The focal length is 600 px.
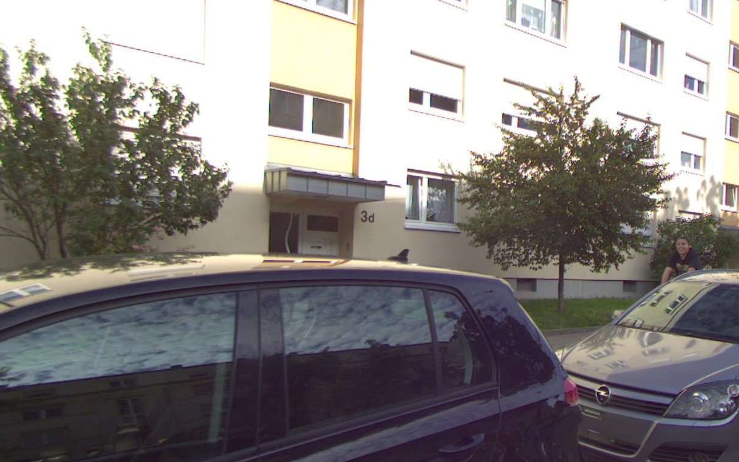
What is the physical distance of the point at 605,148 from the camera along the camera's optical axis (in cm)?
1131

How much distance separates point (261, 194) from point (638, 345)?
9.63 metres

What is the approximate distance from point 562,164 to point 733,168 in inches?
595

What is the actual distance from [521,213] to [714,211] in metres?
14.1

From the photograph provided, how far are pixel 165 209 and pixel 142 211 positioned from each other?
31 cm

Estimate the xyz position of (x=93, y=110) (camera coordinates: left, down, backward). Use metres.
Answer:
(3.67, -1.54, -8.77)

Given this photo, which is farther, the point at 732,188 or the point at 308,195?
the point at 732,188

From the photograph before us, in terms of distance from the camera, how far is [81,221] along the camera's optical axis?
29.9 feet

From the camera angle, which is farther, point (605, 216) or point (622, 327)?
point (605, 216)

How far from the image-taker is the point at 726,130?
24.5 metres

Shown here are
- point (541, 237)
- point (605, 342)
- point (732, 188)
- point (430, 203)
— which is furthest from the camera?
point (732, 188)

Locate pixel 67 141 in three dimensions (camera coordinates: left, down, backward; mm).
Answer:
(4164, -1181, -9124)

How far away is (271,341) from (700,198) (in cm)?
2219

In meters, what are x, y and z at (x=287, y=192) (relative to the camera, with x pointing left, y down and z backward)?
(1.70, -0.77, -13.17)

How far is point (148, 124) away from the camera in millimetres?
9102

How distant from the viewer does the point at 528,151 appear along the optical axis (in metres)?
12.1

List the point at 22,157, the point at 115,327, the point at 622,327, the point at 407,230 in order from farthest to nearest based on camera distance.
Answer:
1. the point at 407,230
2. the point at 22,157
3. the point at 622,327
4. the point at 115,327

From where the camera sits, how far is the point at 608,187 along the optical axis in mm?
11254

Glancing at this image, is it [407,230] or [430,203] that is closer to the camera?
[407,230]

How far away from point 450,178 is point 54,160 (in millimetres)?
9395

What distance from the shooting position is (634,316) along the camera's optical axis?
514 centimetres

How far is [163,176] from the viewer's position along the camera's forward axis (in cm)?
996

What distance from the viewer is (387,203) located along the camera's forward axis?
46.9ft
